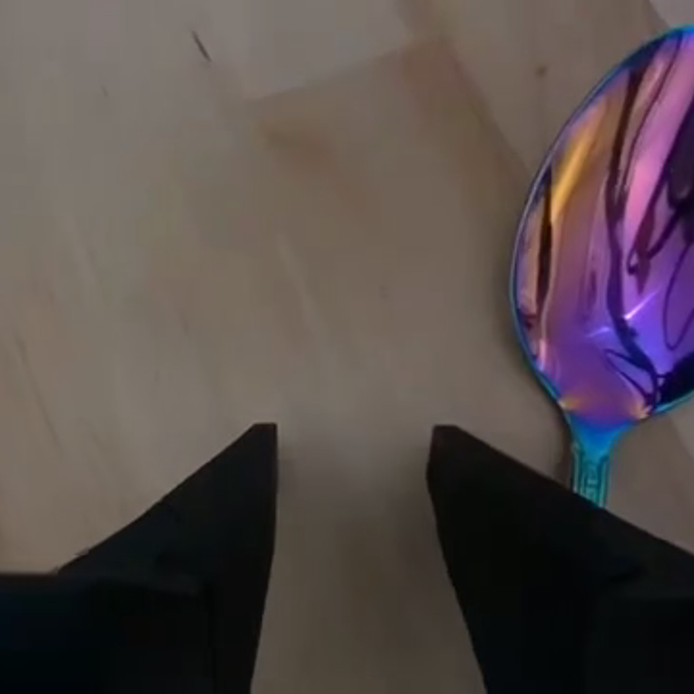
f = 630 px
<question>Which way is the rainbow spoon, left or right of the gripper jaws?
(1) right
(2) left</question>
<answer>(1)</answer>
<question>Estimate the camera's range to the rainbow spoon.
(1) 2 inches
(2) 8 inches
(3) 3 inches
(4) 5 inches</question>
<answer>(3)</answer>
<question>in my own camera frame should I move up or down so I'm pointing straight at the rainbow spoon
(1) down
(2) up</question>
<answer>(2)</answer>
